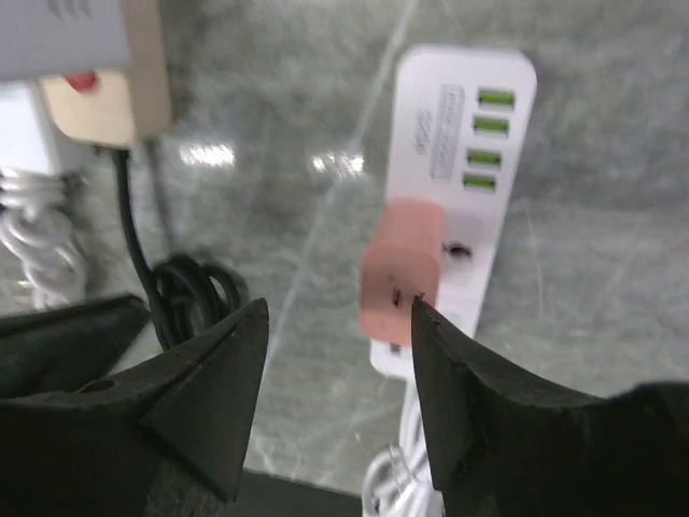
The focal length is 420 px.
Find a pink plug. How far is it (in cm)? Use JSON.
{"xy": [401, 269], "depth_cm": 14.2}
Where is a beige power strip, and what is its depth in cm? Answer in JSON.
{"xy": [123, 108], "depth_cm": 18.7}
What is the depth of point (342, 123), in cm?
19.7
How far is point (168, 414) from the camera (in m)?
0.071
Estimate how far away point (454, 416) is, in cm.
7.8
